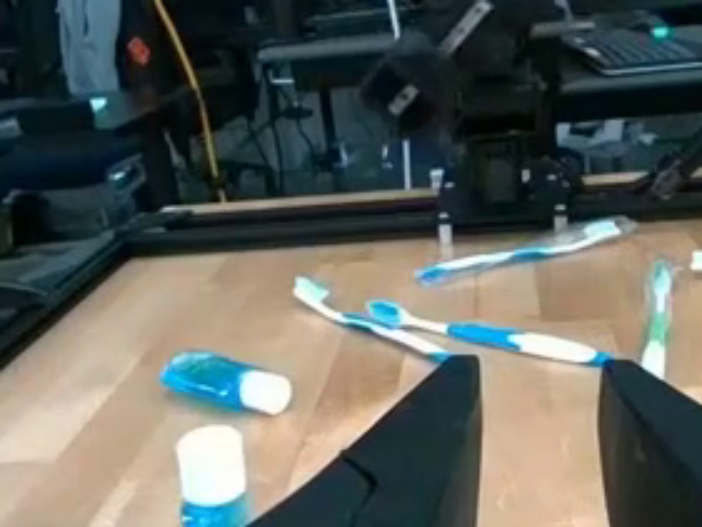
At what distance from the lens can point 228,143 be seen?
334.2 cm

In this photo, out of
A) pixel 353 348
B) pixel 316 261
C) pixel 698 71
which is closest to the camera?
pixel 353 348

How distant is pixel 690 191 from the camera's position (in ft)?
2.445

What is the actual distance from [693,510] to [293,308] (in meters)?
0.577

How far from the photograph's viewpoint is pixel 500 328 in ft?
1.835

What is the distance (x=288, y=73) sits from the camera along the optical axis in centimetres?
120.6

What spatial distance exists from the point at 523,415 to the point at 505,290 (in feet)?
0.605

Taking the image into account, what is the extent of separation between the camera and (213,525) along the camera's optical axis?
0.997ft

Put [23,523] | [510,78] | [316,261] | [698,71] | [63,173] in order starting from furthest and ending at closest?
[63,173] → [698,71] → [316,261] → [510,78] → [23,523]

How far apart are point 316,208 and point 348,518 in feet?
2.621

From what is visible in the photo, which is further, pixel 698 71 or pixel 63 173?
pixel 63 173

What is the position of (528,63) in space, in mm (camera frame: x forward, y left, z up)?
(682, -154, 173)

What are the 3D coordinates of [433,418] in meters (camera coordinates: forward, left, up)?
(0.084, -0.009, -0.016)

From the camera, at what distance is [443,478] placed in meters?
0.070

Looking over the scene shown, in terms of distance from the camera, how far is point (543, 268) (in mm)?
650

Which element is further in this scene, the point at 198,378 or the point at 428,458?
the point at 198,378

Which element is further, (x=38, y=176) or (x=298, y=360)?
(x=38, y=176)

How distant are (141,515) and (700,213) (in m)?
0.549

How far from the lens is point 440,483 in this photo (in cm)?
6.9

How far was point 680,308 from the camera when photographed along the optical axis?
0.544 meters

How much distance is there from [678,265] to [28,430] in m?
0.473

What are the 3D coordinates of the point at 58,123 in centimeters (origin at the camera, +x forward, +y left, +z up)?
(219.3, 74.2, 36.2)

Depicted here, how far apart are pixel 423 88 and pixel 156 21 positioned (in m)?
2.881
